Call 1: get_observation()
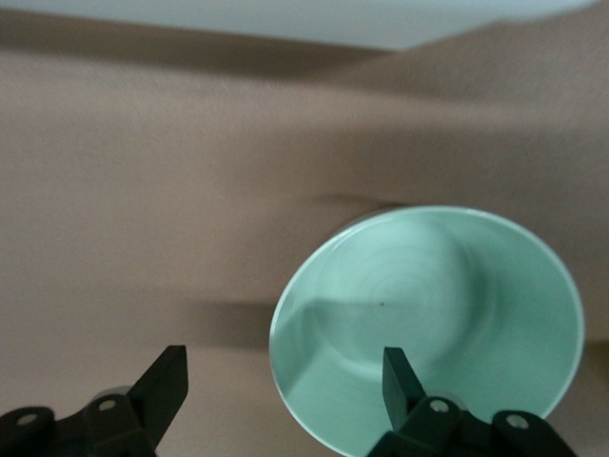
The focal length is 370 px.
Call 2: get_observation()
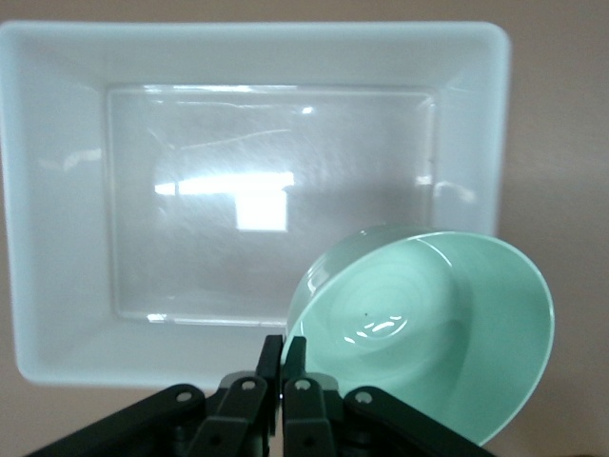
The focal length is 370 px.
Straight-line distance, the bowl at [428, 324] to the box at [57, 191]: 28 cm.
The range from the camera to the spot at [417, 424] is 10 cm.
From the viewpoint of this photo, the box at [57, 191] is 28 cm away.
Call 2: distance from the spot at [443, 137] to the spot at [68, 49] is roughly 29 cm
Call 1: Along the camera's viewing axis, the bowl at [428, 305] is 18 cm out.
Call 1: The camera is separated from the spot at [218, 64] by 15 cm.
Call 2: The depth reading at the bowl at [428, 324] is 21 cm.
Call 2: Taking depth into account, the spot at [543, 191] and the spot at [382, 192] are 14 cm apart.
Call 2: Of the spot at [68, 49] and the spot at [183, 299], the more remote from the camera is the spot at [183, 299].
